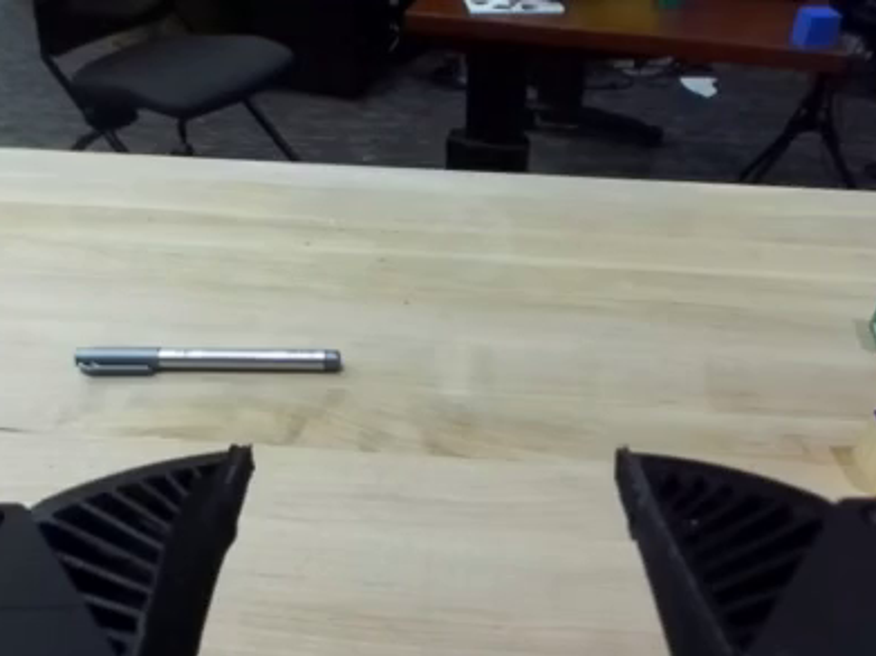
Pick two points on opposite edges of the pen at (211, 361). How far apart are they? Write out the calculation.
Physical size ≈ 14.2 cm
Edge pixels: (77, 361), (341, 361)
Size in pixels = 341 - 77 = 264 px
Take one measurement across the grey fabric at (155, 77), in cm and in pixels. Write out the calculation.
Physical size ≈ 47.3 cm
Edge pixels: (72, 77), (274, 77)
Size in pixels = 274 - 72 = 202 px
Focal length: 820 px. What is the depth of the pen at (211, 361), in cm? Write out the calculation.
Distance = focal length * physical size / size in pixels = 820 * 14.2 / 264 = 44.1 cm
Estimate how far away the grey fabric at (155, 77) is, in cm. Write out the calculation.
Distance = focal length * physical size / size in pixels = 820 * 47.3 / 202 = 192.0 cm
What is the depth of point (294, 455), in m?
0.400
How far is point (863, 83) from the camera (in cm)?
322.8
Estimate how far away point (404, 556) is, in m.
0.355
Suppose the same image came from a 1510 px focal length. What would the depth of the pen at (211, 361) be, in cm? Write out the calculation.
Distance = focal length * physical size / size in pixels = 1510 * 14.2 / 264 = 81.2 cm
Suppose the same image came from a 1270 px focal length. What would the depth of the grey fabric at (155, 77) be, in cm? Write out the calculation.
Distance = focal length * physical size / size in pixels = 1270 * 47.3 / 202 = 297.4 cm
